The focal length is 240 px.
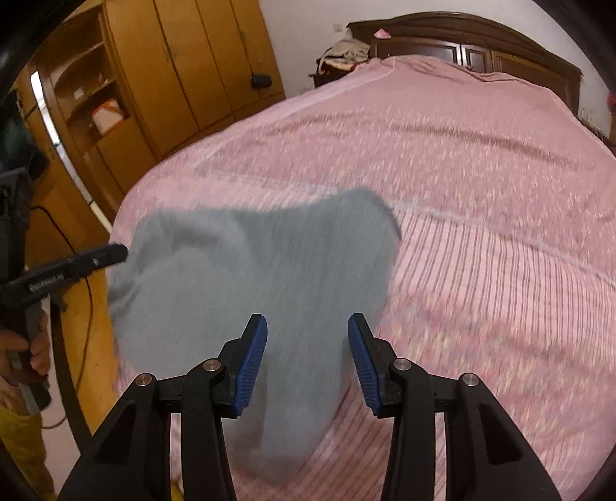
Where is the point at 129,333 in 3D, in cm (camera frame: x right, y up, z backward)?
(-16.8, -7.4, -16.3)

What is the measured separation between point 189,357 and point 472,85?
140.5cm

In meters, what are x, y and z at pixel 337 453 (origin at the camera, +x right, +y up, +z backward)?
(0.016, -0.105, -0.090)

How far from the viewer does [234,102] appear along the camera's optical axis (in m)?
1.63

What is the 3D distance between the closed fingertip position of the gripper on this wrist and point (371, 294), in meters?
0.04

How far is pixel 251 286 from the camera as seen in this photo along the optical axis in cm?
16.8

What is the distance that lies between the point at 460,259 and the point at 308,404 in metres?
0.14

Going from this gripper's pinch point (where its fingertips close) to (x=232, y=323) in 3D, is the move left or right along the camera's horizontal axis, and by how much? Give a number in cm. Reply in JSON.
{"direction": "left", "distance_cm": 5.4}

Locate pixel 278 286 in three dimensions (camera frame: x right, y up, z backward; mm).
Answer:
(-21, -22, -162)

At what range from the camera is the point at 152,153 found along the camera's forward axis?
4.150ft

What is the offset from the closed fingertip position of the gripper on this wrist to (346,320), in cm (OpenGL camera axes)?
(2.2, -0.3, -0.7)

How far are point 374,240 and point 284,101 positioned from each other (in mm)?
828

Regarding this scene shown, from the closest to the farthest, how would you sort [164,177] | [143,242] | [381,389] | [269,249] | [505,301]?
1. [381,389]
2. [505,301]
3. [269,249]
4. [143,242]
5. [164,177]

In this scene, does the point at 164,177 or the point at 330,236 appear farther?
the point at 164,177

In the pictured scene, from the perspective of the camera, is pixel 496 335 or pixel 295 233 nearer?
pixel 496 335

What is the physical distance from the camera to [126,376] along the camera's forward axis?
136 millimetres

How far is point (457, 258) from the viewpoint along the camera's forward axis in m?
0.15

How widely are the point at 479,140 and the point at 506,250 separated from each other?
21.3cm

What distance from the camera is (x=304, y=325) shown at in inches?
5.50

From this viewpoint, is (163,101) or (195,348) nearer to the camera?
(195,348)

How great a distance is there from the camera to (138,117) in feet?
3.42

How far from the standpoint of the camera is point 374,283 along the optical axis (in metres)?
0.15

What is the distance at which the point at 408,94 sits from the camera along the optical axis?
1.729 ft

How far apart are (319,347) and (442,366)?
77 mm

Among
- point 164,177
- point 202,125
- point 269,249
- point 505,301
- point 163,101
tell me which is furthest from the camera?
point 202,125

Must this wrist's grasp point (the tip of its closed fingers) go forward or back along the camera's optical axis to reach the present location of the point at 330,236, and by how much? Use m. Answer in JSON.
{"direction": "forward", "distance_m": 0.036}

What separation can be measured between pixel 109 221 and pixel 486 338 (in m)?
2.12
